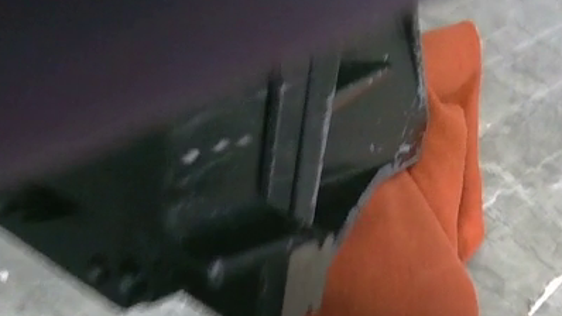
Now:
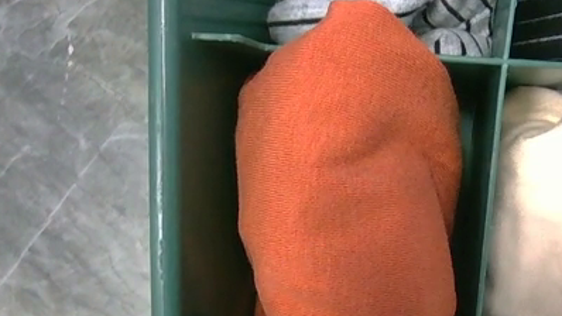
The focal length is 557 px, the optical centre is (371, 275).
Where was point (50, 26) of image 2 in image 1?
out of view
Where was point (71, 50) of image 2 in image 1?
out of view
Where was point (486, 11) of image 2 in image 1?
out of view
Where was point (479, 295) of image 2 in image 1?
out of view
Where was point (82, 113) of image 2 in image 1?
out of view
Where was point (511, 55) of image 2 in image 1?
out of view
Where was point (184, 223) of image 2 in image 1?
out of view
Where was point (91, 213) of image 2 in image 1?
out of view
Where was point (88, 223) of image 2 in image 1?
out of view
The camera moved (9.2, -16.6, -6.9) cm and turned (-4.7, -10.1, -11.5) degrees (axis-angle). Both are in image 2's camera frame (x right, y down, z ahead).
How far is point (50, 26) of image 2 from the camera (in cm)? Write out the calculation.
Match in image 1: out of view, so can't triangulate
Estimated depth: about 18.4 cm
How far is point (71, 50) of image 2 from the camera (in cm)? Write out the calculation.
Match in image 1: out of view, so can't triangulate
Estimated depth: about 18.5 cm
